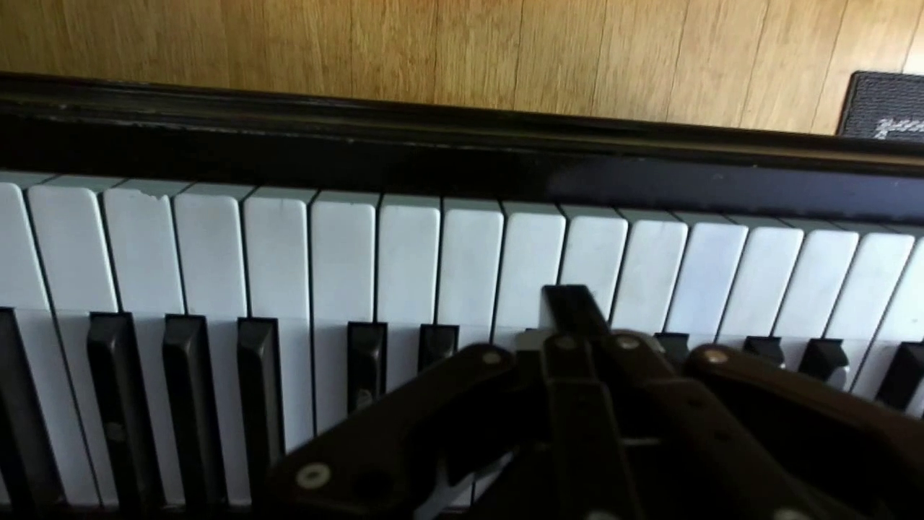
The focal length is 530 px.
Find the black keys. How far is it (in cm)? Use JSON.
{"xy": [367, 361], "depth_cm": 20.5}
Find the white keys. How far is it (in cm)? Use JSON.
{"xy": [465, 268], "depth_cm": 20.2}
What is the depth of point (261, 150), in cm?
19.9
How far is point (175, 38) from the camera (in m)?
0.84
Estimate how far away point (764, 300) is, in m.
0.22
